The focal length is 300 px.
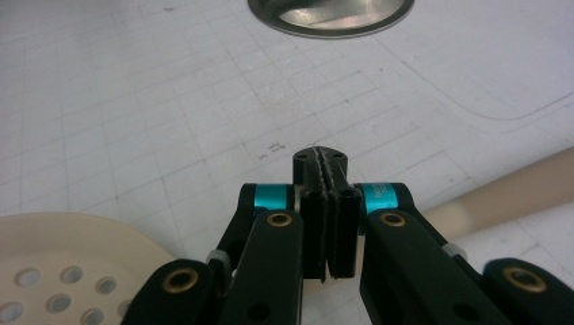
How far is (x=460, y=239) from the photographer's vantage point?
0.130m

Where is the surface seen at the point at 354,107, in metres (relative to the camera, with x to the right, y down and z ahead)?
(0.041, -0.033, 0.181)

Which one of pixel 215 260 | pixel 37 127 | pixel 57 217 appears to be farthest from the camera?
pixel 37 127

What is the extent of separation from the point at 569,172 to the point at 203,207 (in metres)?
0.169

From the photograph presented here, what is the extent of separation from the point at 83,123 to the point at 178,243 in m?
0.111

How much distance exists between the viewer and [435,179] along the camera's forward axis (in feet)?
0.491

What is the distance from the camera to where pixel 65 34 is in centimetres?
24.7

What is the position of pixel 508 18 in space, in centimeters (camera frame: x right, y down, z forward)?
(17.4, -11.3, 23.0)

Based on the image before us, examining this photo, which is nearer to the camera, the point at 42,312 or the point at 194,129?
the point at 42,312

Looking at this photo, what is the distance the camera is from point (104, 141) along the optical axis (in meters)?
0.176

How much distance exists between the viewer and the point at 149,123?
182mm

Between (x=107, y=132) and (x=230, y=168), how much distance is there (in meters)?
0.085

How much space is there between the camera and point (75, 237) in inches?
5.55

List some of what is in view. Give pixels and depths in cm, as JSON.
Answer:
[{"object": "white mat", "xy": [136, 102], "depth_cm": 19.4}]

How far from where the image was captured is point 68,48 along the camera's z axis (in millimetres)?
235

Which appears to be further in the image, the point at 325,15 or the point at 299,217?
the point at 325,15

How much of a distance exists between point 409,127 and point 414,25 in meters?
0.110

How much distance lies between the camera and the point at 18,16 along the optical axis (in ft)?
0.880
